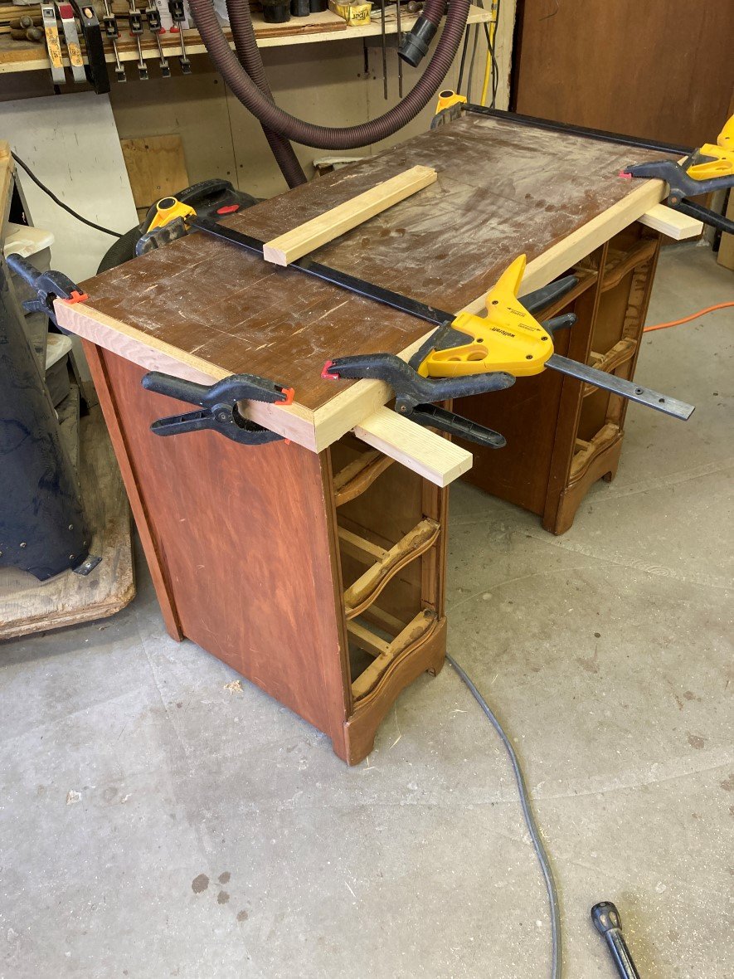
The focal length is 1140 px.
From end to end, how long is the black spring clamp @ [218, 406]? Use a full sentence.
Answer:
The overall length of the black spring clamp @ [218, 406] works out to 0.22 meters.
I want to know how far the black spring clamp @ [218, 406] is from the camera. Use a full sentence.
Answer:
The depth of the black spring clamp @ [218, 406] is 1.73 meters.
Is the scrap wood piece @ [347, 216] more than 0.02 meters wide, edge to edge?
Answer:
yes
